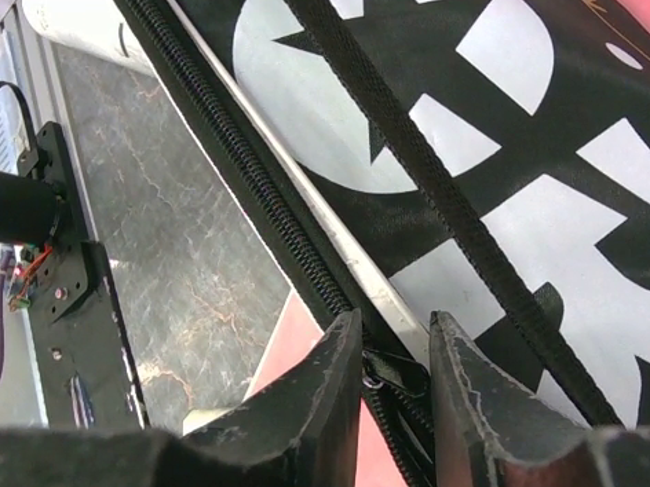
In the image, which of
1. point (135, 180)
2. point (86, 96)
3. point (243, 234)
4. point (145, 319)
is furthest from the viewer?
point (86, 96)

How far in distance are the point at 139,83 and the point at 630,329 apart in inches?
19.61

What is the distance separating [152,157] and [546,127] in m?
0.408

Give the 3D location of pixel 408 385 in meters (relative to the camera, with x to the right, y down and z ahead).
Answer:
(0.021, 0.035, 0.144)

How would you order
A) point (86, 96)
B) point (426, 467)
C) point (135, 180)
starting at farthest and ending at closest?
point (86, 96), point (135, 180), point (426, 467)

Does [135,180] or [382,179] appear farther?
[135,180]

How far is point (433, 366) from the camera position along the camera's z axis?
4.97 inches

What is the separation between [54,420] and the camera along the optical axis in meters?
0.545

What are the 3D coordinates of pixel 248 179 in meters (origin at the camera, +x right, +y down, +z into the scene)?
(-0.020, -0.017, 0.164)

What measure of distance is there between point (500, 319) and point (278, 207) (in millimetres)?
65

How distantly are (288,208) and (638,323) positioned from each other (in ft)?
0.331

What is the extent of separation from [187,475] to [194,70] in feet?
0.496

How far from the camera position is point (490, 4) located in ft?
0.637

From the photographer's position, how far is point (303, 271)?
156 millimetres

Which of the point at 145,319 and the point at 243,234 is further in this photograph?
the point at 145,319

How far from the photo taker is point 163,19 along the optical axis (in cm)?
17.8

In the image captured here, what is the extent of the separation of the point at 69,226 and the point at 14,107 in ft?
0.709

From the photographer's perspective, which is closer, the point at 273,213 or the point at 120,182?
the point at 273,213

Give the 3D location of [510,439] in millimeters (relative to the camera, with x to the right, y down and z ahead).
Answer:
(23, 24, 71)

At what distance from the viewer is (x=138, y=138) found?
543 mm

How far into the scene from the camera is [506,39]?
0.189m

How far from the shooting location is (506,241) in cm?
16.3

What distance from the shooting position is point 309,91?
6.85 inches
